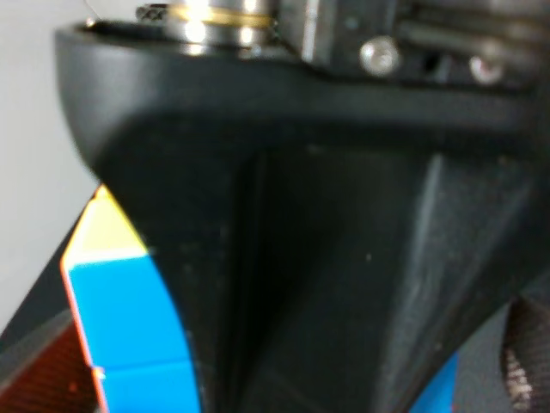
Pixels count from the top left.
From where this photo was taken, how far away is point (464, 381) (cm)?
I'd estimate 33.6 centimeters.
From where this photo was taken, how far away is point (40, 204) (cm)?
I'd estimate 51.0 centimeters.
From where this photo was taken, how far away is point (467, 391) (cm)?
I'd estimate 33.2 centimeters.
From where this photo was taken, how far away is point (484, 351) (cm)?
I'd estimate 33.9 centimeters.
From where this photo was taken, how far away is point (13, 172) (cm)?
I'd estimate 50.9 centimeters.
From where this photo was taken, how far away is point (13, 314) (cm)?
I'd estimate 49.4 centimeters.
